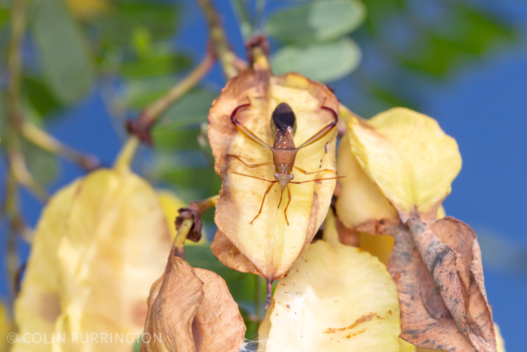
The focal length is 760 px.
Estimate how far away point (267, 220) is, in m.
0.10
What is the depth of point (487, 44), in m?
0.21
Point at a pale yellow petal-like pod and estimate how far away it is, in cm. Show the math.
Pixel: (407, 158)
Opposite edges: (353, 117), (445, 196)
Apparent size = √((445 - 353)² + (196 - 117)²) = 121 px
Physical size ≈ 1.7 cm
Distance from the camera = focal length · physical size / apparent size = 760 · 1.7 / 121 = 10.7 cm
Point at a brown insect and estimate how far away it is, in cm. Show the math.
Pixel: (283, 149)
Opposite edges: (286, 104), (287, 224)
Apparent size = √((287 - 286)² + (224 - 104)²) = 120 px
Physical size ≈ 1.7 cm
Distance from the camera = focal length · physical size / apparent size = 760 · 1.7 / 120 = 10.8 cm
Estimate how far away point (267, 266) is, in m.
0.10
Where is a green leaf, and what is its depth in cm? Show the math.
Pixel: (319, 60)
Opposite edges: (271, 63), (360, 57)
Apparent size = √((360 - 271)² + (63 - 57)²) = 89 px
Physical size ≈ 1.7 cm
Distance from the camera = focal length · physical size / apparent size = 760 · 1.7 / 89 = 14.5 cm
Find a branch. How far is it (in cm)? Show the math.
Pixel: (57, 147)
Opposite edges: (20, 128), (98, 167)
Apparent size = √((98 - 20)² + (167 - 128)²) = 87 px
Physical size ≈ 1.8 cm
Distance from the camera = focal length · physical size / apparent size = 760 · 1.8 / 87 = 15.7 cm
